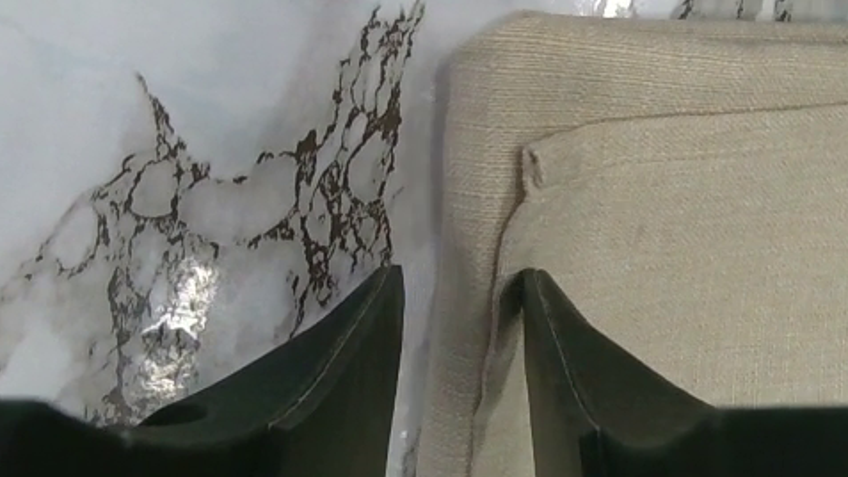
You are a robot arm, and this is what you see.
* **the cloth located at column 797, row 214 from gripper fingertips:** 0.086 m.
